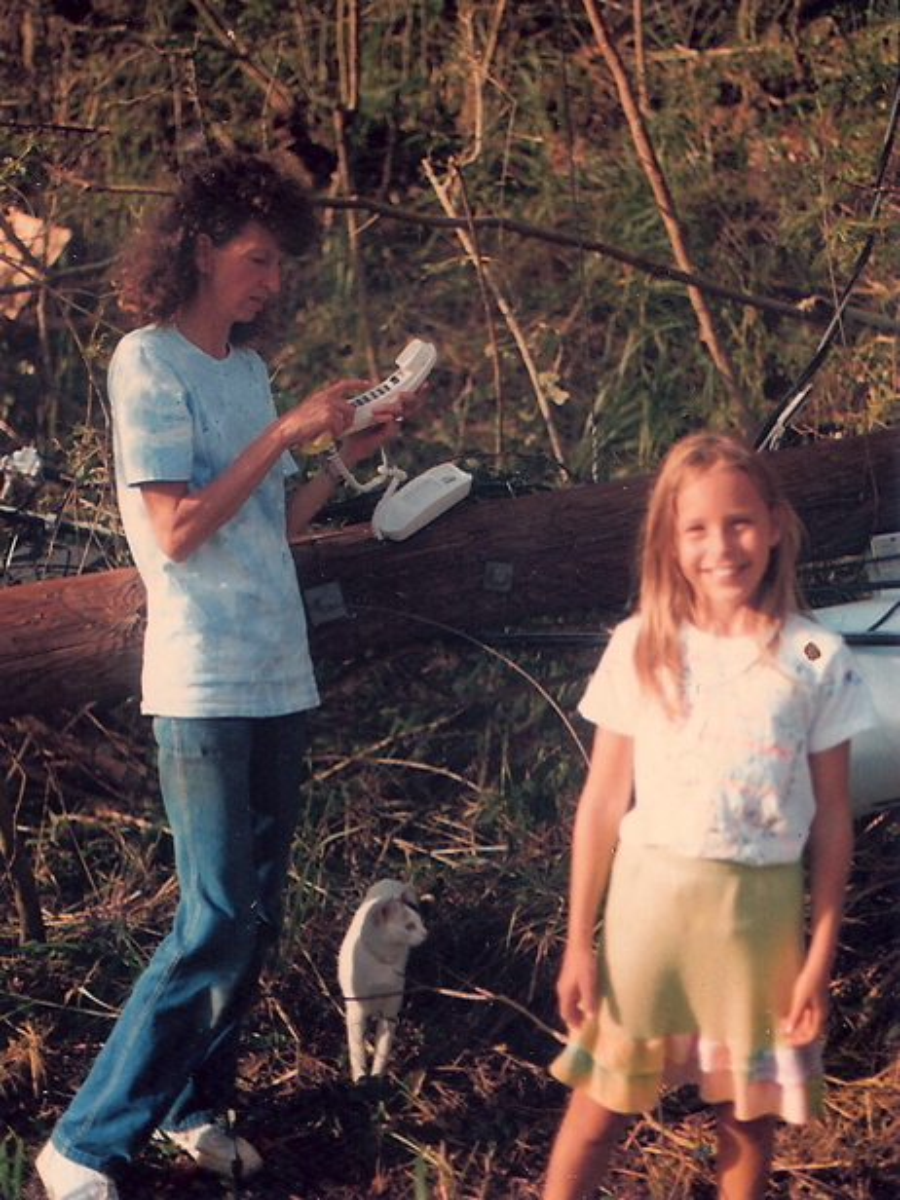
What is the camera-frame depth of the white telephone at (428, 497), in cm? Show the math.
Opposite edges: (375, 536), (469, 473)
True size parallel to the image plane ≈ 24.2 cm
Size in pixels = √((469 − 375)² + (536 − 473)²) = 113 px
Focal length ≈ 1410 px
Depth = focal length × true size / size in pixels = 1410 × 24.2 / 113 = 302.0 cm
